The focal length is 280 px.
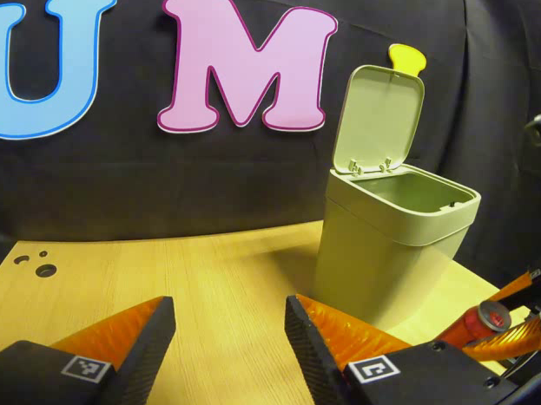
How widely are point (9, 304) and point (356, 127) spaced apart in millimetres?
714

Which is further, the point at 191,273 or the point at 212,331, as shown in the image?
the point at 191,273

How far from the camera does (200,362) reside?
33.6 cm

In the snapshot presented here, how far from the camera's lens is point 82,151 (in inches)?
16.28

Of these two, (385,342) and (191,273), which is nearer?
(385,342)

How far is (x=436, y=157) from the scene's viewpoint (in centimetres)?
81.6

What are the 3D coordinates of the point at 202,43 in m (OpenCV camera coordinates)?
(-0.108, -0.310, 0.396)

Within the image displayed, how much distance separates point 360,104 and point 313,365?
40.0 centimetres

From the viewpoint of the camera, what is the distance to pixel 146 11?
0.323 meters

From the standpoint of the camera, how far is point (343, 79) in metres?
0.546

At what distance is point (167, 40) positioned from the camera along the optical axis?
36.8 cm

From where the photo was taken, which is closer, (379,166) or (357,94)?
(357,94)

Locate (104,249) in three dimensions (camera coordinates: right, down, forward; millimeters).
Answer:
(-375, 133, 552)

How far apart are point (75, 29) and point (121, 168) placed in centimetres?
30.9

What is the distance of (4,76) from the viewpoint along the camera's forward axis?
0.252 m

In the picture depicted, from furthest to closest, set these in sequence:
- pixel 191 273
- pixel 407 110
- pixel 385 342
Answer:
pixel 191 273
pixel 407 110
pixel 385 342

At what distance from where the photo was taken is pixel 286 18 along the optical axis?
1.401 ft

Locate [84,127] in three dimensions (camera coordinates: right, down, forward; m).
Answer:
(-0.322, -0.144, 0.390)

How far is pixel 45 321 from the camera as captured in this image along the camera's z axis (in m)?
0.317

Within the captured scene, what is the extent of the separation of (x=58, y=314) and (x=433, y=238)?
0.589 meters

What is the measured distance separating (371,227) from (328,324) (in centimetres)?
25.3

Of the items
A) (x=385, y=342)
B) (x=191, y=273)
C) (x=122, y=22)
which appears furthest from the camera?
(x=191, y=273)

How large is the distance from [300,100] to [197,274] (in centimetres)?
45.3
